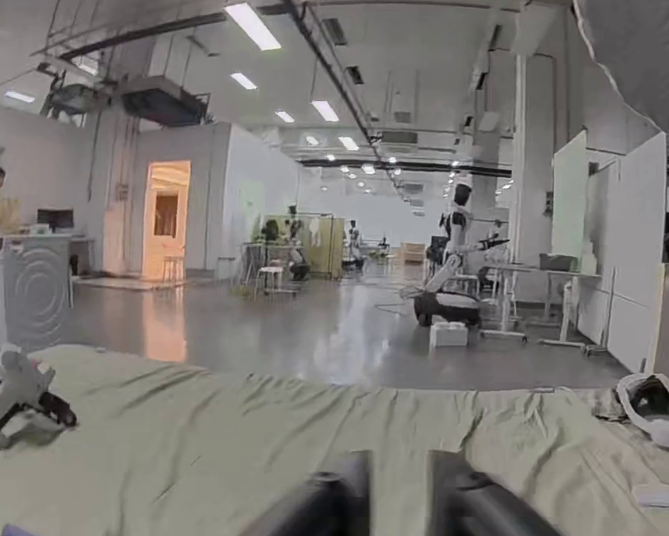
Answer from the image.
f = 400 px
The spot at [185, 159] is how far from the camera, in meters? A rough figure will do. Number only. 7.2
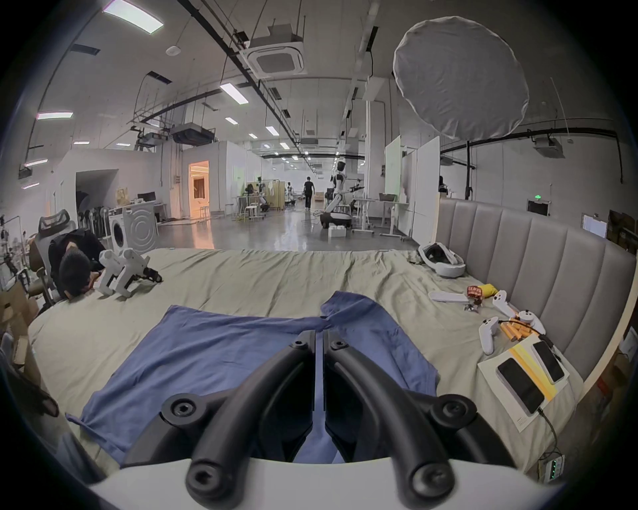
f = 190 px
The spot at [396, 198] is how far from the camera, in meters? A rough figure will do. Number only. 3.5
